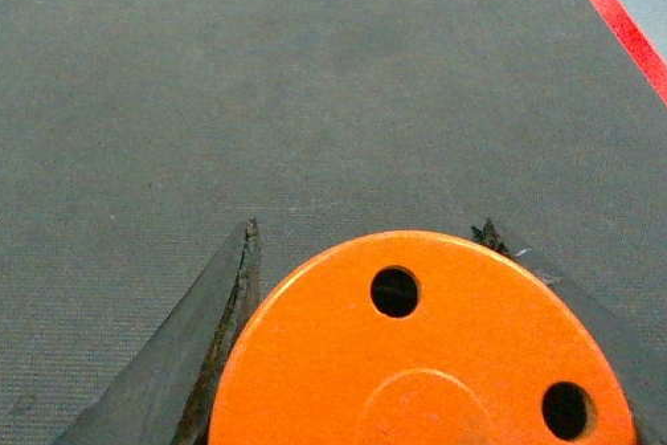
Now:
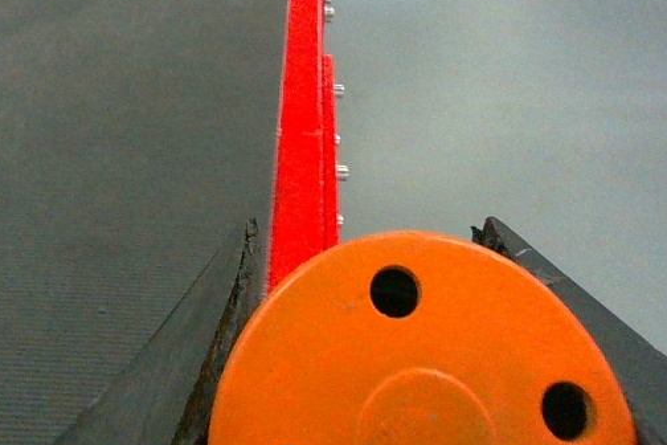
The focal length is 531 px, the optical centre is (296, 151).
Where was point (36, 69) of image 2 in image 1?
[410, 116]
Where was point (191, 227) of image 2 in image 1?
out of view
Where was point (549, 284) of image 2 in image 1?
on the gripper
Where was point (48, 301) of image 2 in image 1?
hidden
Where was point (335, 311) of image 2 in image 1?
moved
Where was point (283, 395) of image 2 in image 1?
moved
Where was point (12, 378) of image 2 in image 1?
out of view
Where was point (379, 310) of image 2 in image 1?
on the gripper
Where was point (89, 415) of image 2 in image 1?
on the gripper
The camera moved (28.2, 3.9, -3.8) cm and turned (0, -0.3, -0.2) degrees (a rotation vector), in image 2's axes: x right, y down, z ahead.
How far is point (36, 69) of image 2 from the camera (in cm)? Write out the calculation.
Match in image 1: (410, 116)
Lens distortion: small
With the camera's turn undone = (410, 116) rotated by (0, 0.3, 0.2) degrees = (413, 116)
Disparity in x = 413 - 36 = 377 px
Pixels from centre = 413 - 296 = 117 px
Depth = (focal length * move right - pixels from centre * move ahead) / disparity = (531 * 28.2 - 117 * (-3.8)) / 377 = (14974.2 - (-444.6)) / 377 = 15418.8 / 377 = 40.9 cm
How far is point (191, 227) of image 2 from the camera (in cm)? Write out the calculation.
Match in image 1: out of view, so can't triangulate
Depth ≈ 30.1 cm
